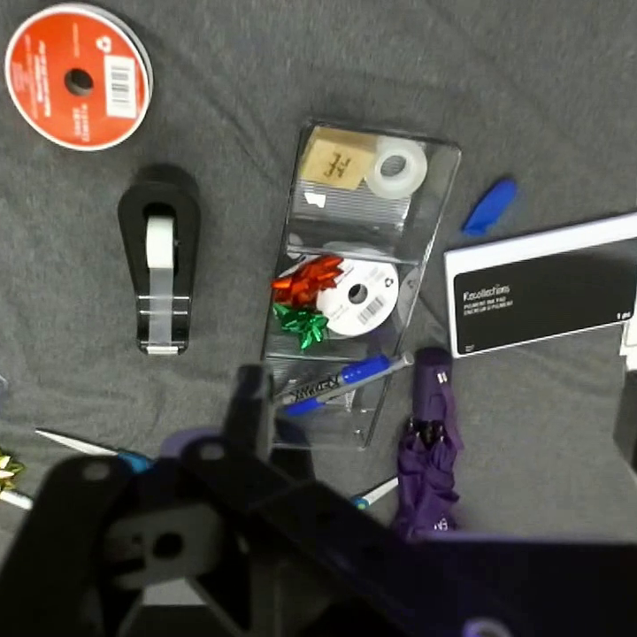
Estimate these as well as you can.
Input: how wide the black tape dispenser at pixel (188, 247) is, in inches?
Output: It's about 2.2 in across.
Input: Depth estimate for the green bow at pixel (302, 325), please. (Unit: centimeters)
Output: It's 58.8 cm away.
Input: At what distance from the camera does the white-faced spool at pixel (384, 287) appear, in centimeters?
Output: Maybe 59.7 cm.
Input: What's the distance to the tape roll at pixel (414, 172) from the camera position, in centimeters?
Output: Approximately 55.1 cm.
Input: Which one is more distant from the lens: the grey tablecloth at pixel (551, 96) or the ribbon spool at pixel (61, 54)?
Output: The farther one is the grey tablecloth.
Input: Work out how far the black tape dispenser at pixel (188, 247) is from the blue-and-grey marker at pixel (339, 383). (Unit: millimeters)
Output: Somewhere around 216 mm.
